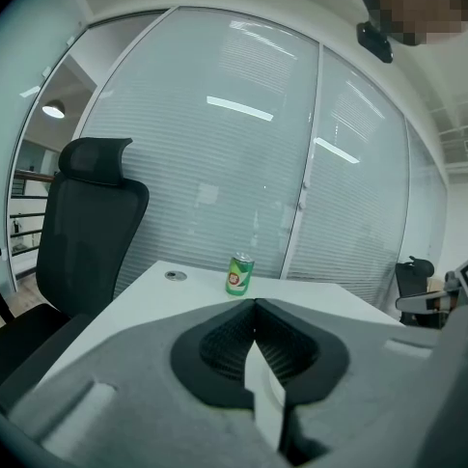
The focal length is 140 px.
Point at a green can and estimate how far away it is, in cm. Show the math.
Position in the image: (239, 274)
Edges: (228, 272), (250, 277)
Size in pixels = sqrt((250 - 228)**2 + (277 - 272)**2) = 23 px
True size ~ 6.2 cm
Distance = focal length * true size / size in pixels = 140 * 6.2 / 23 = 37.7 cm
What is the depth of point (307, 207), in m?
0.640
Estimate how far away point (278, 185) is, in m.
0.598
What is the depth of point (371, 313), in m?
0.391
